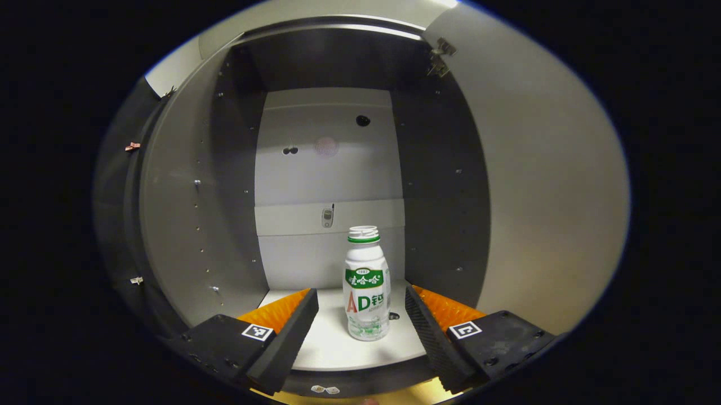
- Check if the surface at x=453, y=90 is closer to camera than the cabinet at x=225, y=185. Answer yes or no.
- yes
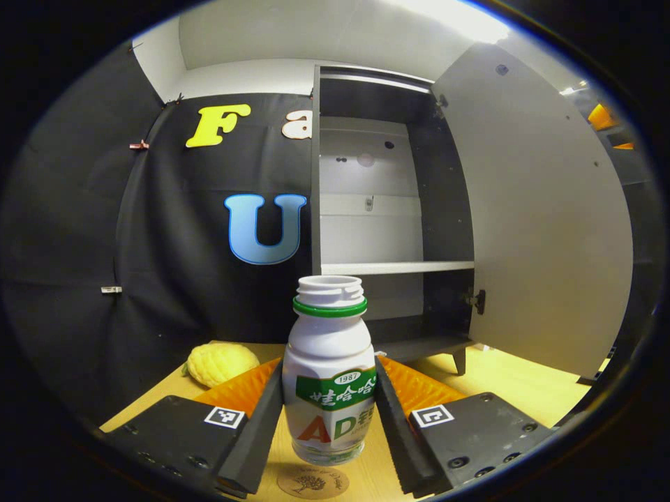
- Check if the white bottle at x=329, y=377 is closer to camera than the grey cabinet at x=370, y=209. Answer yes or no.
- yes
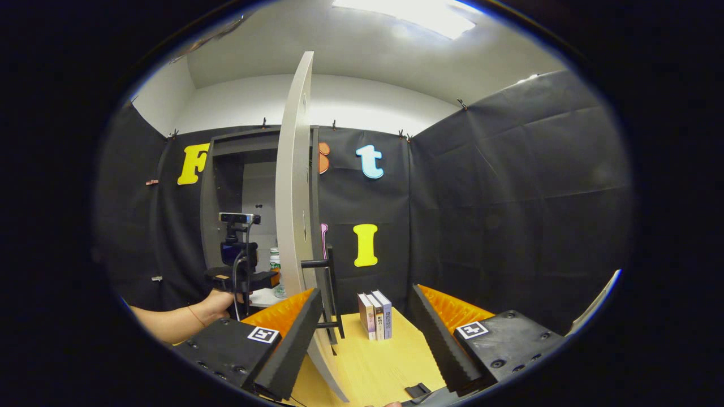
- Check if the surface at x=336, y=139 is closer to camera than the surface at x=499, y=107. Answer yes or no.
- no
